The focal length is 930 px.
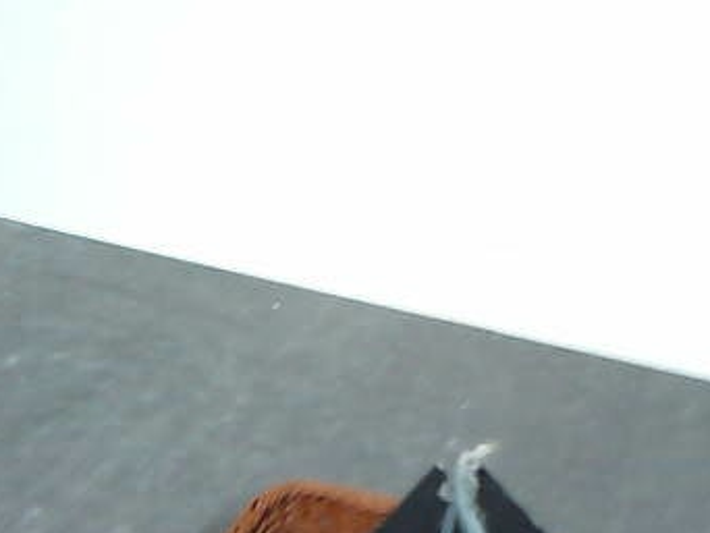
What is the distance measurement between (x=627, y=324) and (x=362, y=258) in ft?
0.818

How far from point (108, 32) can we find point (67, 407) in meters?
0.348

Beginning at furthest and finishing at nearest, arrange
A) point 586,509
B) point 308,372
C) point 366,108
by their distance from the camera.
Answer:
point 366,108, point 308,372, point 586,509

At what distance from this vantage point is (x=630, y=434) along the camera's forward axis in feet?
2.321

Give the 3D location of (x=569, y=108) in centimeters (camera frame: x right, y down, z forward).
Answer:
(17.4, -12.9, 75.1)

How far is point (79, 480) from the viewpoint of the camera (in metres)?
0.625

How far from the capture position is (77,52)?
0.880m

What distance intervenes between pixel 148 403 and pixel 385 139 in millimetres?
295

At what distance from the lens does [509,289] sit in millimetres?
830

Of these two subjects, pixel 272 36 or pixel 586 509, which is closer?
pixel 586 509

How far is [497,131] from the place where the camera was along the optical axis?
0.778 metres

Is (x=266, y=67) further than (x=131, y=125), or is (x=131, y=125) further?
(x=131, y=125)

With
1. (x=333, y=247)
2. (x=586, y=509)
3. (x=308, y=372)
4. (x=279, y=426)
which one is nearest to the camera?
(x=586, y=509)

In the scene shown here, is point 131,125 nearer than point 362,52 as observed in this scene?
No

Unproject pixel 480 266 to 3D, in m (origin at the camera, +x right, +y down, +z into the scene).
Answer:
(0.112, 0.000, 0.831)

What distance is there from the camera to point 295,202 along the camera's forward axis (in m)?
0.868

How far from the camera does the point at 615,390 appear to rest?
0.764 meters

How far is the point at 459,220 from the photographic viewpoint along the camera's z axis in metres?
0.821

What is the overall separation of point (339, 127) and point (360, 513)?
1.303ft

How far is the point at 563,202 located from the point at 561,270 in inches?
2.51

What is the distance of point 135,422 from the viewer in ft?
2.250

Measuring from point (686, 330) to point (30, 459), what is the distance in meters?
0.525

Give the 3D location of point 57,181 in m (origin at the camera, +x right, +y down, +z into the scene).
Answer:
(-0.282, -0.080, 0.944)
